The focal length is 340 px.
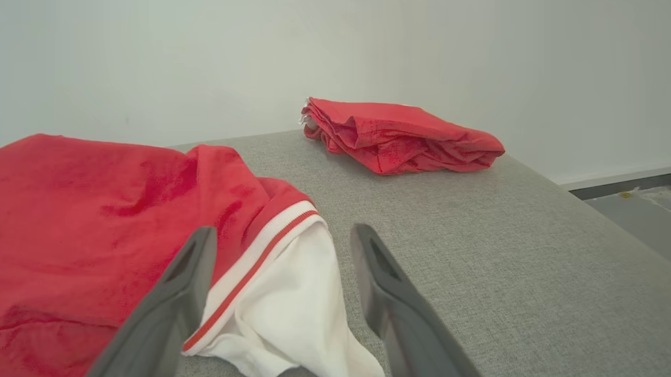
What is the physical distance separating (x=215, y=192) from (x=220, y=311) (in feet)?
0.226

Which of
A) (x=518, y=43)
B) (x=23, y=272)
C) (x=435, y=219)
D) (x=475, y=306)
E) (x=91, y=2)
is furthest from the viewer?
(x=518, y=43)

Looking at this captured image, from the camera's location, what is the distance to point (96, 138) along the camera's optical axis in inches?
20.54

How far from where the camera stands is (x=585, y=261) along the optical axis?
0.239m

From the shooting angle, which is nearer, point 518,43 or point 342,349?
point 342,349

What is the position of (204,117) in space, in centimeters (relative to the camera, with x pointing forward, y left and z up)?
(56.1, 22.0, 12.0)

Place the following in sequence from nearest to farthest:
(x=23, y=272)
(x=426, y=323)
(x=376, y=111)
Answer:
(x=426, y=323)
(x=23, y=272)
(x=376, y=111)

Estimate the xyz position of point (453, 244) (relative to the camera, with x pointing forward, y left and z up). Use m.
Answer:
(0.246, -0.084, -0.040)

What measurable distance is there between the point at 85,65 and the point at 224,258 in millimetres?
492

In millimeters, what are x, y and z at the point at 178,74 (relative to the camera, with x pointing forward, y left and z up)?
(523, 246, 181)

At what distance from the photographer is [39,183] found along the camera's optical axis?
175 millimetres

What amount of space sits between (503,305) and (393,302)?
5.99 inches

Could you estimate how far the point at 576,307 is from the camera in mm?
203

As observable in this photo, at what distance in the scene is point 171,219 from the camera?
0.605ft

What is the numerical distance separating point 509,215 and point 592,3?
24.27 inches

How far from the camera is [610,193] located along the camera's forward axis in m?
0.896

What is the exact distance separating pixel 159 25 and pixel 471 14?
50.3 cm

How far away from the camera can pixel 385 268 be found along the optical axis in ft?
0.312

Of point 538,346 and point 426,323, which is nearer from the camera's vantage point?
point 426,323

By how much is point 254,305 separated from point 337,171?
186 mm

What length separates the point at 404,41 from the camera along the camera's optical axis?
60.4cm

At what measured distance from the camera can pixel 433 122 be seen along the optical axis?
311mm

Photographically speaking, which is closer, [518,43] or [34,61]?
[34,61]
